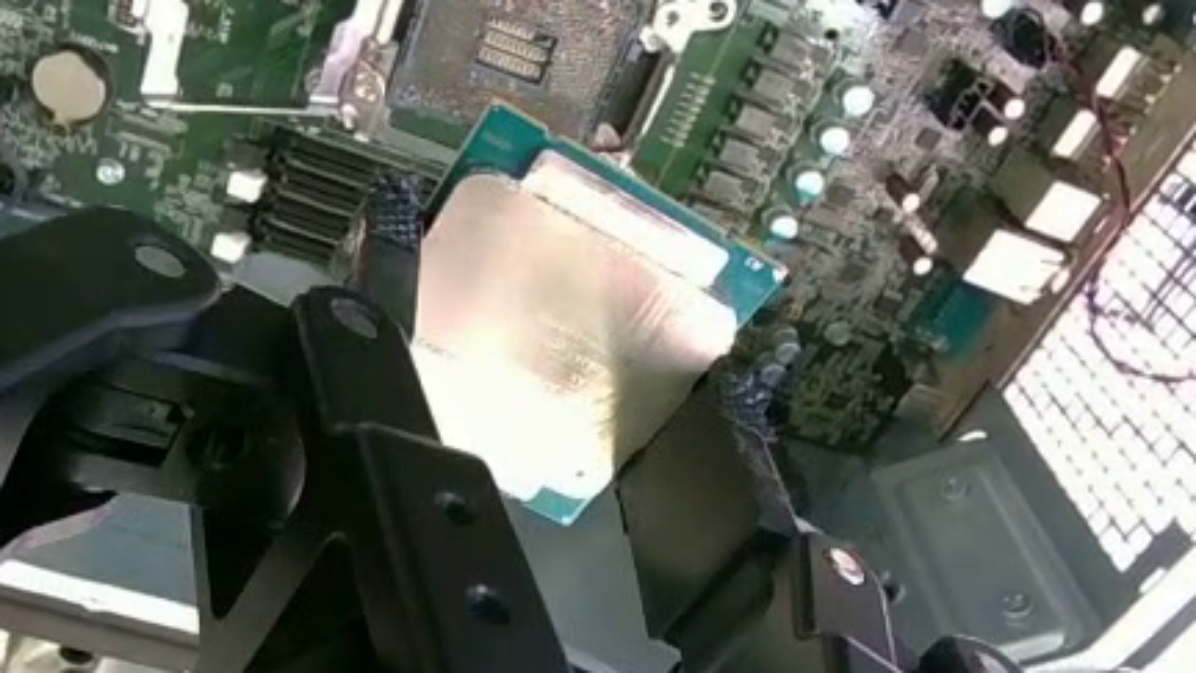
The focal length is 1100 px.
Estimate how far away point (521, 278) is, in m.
0.141
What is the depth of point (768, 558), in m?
0.125
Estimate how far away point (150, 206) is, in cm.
32.8
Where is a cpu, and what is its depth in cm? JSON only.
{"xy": [582, 339], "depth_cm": 14.6}
